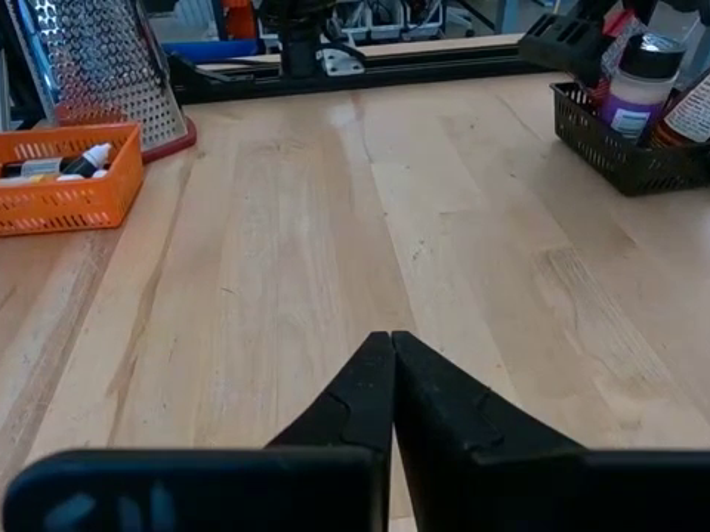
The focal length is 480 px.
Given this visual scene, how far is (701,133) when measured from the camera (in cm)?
39.6

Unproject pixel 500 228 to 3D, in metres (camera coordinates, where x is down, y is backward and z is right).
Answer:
(-0.031, -0.401, 0.120)

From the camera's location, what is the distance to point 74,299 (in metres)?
0.355

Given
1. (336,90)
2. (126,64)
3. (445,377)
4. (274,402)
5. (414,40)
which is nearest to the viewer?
(445,377)

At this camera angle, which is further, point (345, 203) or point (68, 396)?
point (345, 203)

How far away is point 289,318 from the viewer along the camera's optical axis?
13.06 inches

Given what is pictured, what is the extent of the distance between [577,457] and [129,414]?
0.293 metres

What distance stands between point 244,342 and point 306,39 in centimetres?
46.0

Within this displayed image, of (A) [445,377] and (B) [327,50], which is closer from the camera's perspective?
(A) [445,377]

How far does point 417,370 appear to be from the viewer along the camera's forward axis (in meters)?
0.084

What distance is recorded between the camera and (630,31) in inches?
16.47

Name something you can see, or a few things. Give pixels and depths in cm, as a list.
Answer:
- purple-labelled bottle (632,90): 43.3 cm

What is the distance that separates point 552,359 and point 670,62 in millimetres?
295

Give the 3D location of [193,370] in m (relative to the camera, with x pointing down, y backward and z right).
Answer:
(0.066, -0.300, -0.103)

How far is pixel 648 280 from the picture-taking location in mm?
346

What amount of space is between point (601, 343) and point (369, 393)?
27.9 centimetres

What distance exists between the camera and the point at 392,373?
83mm

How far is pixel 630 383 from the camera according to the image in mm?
281
